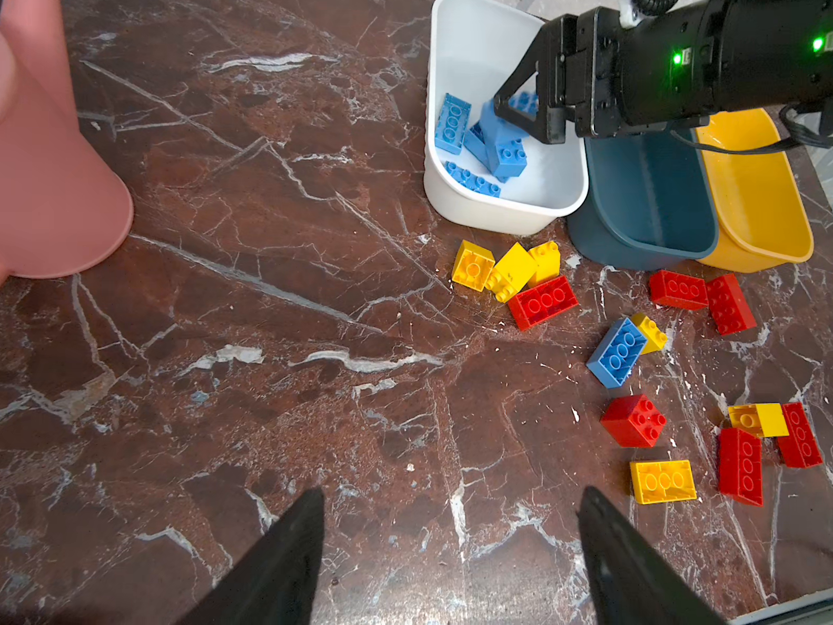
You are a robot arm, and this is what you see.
With respect to the gripper tips, the lateral displacement of the yellow block located at [752, 423] is 0.327m to the right.
The lateral offset of the red square located at [635, 422] from the gripper fingertips is 0.165m to the right.
Along where the gripper points, the separation between its tips and the yellow block located at [752, 423] is 0.225m.
The lateral offset of the small yellow brick located at [651, 333] from the gripper fingertips is 0.209m to the right.
The depth at the small yellow brick located at [651, 333] is 0.366m.
